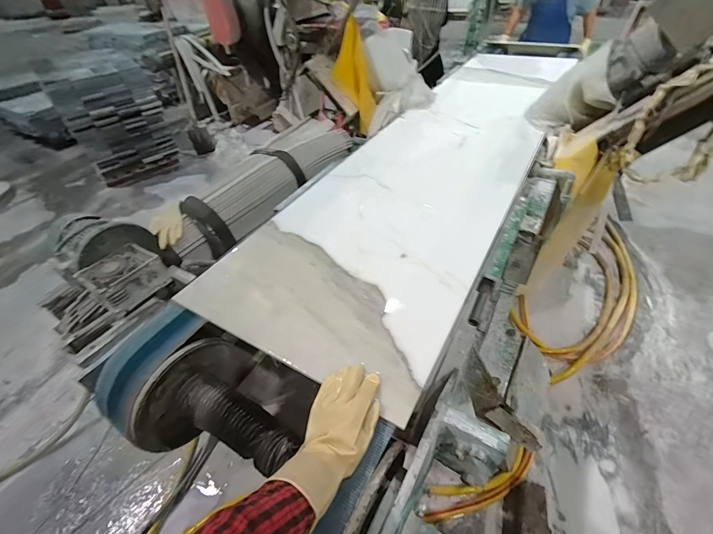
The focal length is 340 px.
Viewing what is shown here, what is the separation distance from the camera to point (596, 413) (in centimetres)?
126.2

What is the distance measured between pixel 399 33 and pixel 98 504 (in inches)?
86.92

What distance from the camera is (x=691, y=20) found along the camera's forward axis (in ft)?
2.94

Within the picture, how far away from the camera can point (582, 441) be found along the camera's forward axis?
120.6cm

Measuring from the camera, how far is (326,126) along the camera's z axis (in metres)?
1.52

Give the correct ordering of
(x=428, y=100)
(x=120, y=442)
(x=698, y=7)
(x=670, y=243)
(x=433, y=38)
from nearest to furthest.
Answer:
(x=698, y=7)
(x=120, y=442)
(x=428, y=100)
(x=670, y=243)
(x=433, y=38)

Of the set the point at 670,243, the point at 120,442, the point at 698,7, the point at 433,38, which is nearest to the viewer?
the point at 698,7

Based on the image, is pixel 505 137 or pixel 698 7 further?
pixel 505 137

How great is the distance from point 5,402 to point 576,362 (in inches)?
93.93

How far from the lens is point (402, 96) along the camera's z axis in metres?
1.52

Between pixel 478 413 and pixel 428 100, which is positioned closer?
pixel 478 413

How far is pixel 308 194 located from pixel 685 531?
61.47 inches

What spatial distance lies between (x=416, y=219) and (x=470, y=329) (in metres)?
0.33

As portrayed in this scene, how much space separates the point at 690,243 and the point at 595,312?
2.214ft

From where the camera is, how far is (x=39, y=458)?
1.30 metres

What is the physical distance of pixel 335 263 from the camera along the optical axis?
0.83 meters

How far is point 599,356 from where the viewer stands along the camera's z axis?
1395 mm

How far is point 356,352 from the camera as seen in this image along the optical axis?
0.67 m

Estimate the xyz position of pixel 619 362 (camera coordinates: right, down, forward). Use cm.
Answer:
(109.2, 39.6, 137.0)

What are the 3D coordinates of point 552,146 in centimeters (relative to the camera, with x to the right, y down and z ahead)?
(75.1, -46.1, 125.9)

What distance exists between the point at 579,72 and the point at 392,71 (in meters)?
0.75

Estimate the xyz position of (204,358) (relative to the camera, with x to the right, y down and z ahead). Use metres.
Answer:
(-0.361, 0.218, 0.811)

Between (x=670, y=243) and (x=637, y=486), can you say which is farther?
(x=670, y=243)
